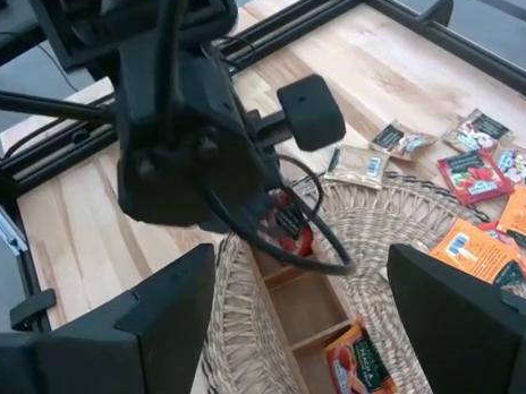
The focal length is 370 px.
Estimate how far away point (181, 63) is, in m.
0.16
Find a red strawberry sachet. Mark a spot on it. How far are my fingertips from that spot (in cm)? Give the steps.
Where the fingertips would meet: pixel (302, 254), depth ≈ 10.9 cm
Red strawberry sachet: pixel (477, 183), depth ≈ 46.3 cm
Ahead = object depth − fingertip depth = 46.3 − 10.9 = 35.4 cm
Right of the fingertips ≈ 25.7 cm
Down from the fingertips ≈ -2.9 cm
Straight-line distance = √(ahead² + right² + down²) = √(35.4² + 25.7² + (-2.9)²) = 43.8 cm
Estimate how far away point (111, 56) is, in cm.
16.3
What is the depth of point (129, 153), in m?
0.14
